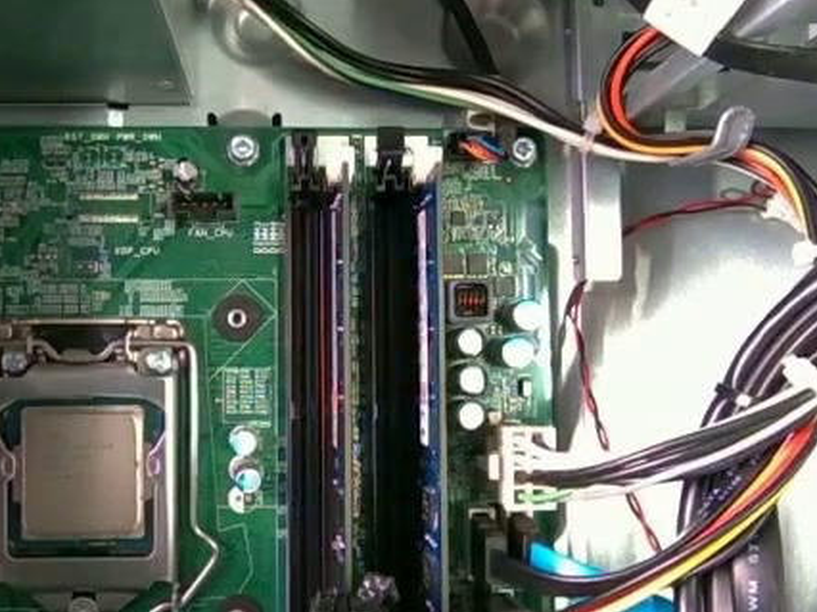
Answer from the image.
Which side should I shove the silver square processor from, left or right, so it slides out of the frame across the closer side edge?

right

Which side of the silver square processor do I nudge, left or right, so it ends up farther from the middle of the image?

right

